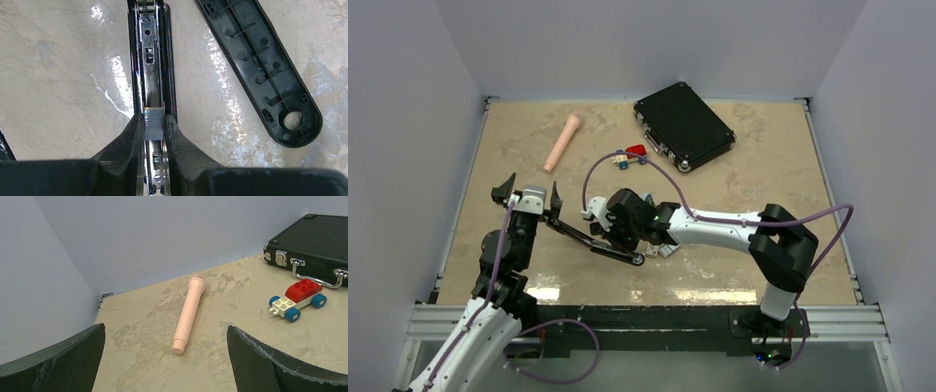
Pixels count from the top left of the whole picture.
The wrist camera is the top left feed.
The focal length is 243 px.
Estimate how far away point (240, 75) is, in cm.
18.6
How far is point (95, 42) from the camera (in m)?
0.19
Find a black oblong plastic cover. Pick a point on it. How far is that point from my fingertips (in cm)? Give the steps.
Where the fingertips would meet: pixel (154, 120), depth ≈ 14.9 cm
Black oblong plastic cover: pixel (256, 87), depth ≈ 19.0 cm
Forward = object depth - fingertip depth = 19.0 - 14.9 = 4.1 cm
Right of the fingertips ≈ 8.0 cm
Down from the fingertips ≈ -2.1 cm
Distance = √(forward² + right² + down²) = √(4.1² + 8.0² + (-2.1)²) = 9.2 cm
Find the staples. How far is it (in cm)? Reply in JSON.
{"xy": [153, 124], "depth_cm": 15.1}
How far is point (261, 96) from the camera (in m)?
0.19
